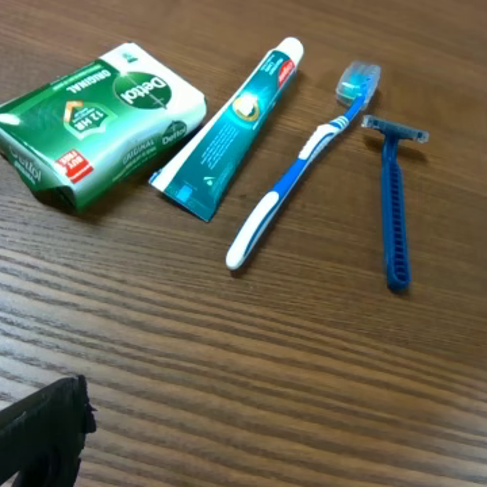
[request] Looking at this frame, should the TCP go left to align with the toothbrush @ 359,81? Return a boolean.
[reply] False
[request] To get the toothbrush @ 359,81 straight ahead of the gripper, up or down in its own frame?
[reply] Up.
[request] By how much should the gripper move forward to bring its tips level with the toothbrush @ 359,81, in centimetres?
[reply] 24.5 cm.
